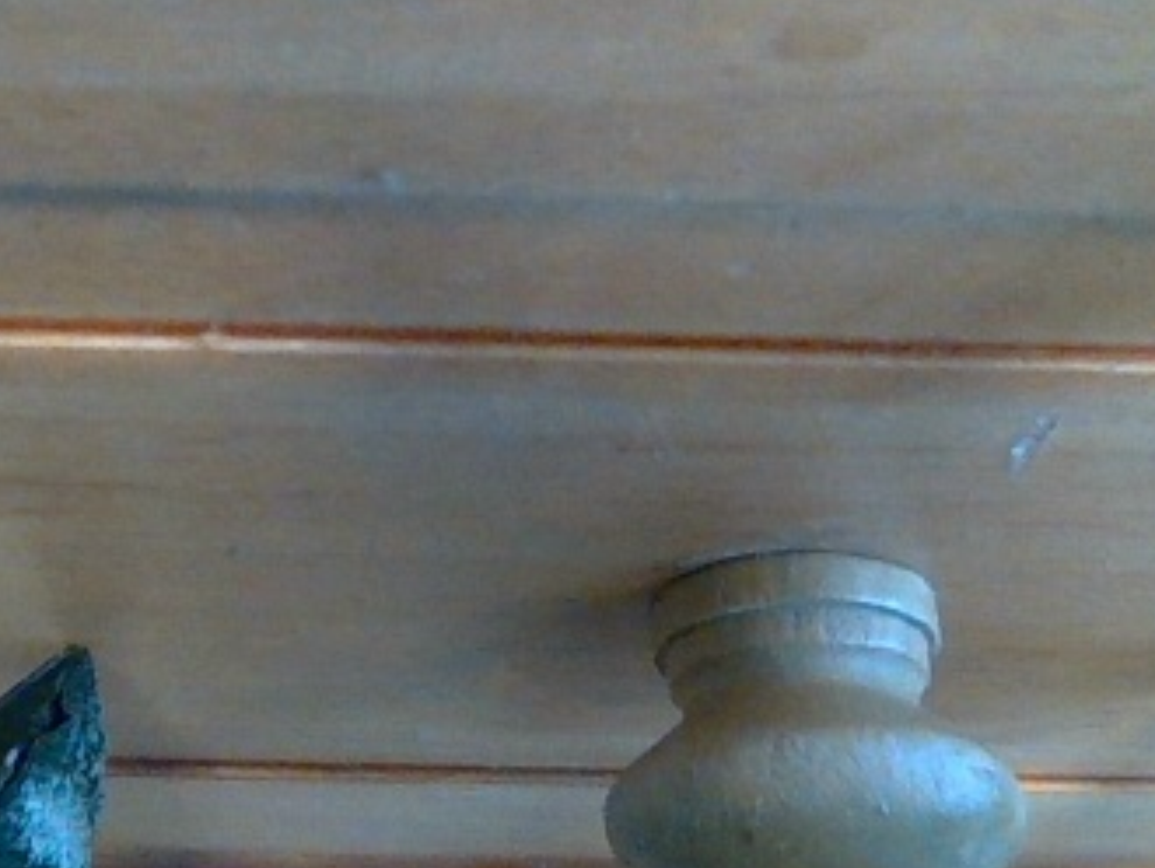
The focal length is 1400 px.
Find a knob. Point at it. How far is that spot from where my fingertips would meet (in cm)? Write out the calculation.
Where the fingertips would meet: pixel (643, 680), depth ≈ 10.0 cm
Knob: pixel (813, 743), depth ≈ 7.7 cm
Forward = object depth - fingertip depth = 7.7 - 10.0 = -2.3 cm
Right of the fingertips ≈ 0.8 cm
Down from the fingertips ≈ -0.2 cm
Straight-line distance = sqrt(forward^2 + right^2 + down^2) = sqrt((-2.3)^2 + 0.8^2 + (-0.2)^2) = 2.4 cm
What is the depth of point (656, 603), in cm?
9.0
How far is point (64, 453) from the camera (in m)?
0.075
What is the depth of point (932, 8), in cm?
5.0
